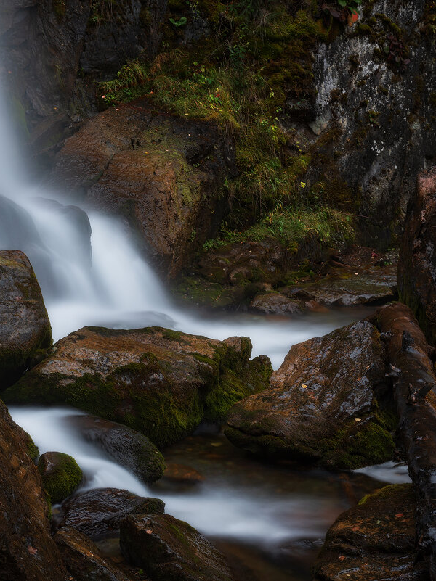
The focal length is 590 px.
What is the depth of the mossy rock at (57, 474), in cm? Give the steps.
Opposite edges: (46, 452), (68, 496)
Physical span: about 30.5 cm
Apparent span = sqrt((68 - 46)^2 + (496 - 452)^2) = 49 px
Depth = focal length * physical span / apparent span = 590 * 30.5 / 49 = 367.2 cm
